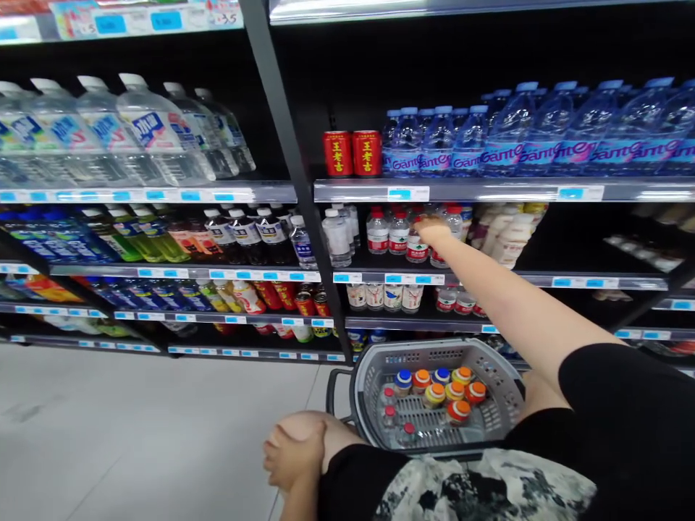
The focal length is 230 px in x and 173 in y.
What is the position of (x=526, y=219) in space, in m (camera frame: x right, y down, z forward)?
(0.411, -0.125, 0.484)

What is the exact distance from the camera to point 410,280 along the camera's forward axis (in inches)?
23.82

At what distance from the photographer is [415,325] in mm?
912

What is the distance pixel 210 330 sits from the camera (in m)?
1.364

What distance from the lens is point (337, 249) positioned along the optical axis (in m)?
0.596

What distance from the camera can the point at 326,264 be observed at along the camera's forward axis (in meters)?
0.598

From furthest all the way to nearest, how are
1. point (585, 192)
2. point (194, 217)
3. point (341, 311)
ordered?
point (341, 311) > point (194, 217) > point (585, 192)

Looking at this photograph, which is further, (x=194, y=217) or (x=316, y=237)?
(x=194, y=217)

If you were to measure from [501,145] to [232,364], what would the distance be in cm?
155.9

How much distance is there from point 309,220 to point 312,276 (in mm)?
236

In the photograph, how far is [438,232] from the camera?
440 mm

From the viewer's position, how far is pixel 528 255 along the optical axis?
3.659ft

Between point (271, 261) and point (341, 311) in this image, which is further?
point (341, 311)

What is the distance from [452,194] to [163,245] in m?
0.828

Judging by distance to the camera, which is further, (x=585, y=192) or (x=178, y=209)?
(x=178, y=209)

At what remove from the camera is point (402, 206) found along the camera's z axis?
0.700 meters

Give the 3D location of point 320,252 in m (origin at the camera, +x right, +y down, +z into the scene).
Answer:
(-0.062, -0.025, 0.566)

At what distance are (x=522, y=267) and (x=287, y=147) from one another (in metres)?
1.350

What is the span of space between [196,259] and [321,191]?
556 mm

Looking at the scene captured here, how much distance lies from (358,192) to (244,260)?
0.438 meters

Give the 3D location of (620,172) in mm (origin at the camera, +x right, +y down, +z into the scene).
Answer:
(578, -247, 424)

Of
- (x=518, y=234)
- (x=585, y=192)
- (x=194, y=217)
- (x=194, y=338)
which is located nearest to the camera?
(x=585, y=192)

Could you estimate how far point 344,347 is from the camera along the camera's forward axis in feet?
3.121
